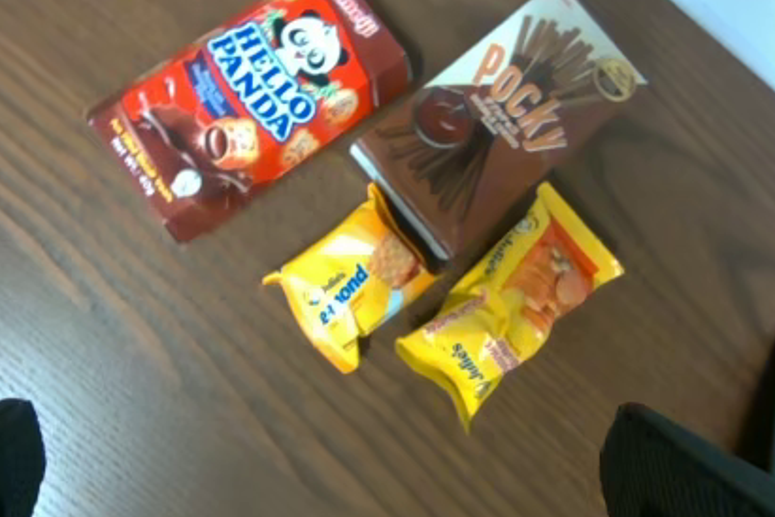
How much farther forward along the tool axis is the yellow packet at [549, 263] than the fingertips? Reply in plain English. The yellow packet at [549, 263] is 19.5cm ahead.
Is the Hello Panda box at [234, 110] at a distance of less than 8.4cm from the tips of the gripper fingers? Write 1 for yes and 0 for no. 0
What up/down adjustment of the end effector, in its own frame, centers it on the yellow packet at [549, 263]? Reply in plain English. You'd move 8.4cm down.
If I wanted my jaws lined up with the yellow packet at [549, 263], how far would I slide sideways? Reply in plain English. Best guess: 11.7cm right.
